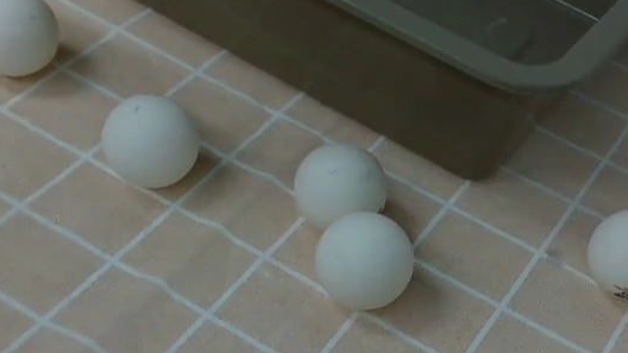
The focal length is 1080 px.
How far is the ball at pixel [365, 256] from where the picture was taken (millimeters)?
The distance from the camera to the ball at pixel [365, 256] is 422 mm.

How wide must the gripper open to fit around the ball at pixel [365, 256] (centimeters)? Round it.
From the image, the width of the ball at pixel [365, 256] is estimated at 4 cm.

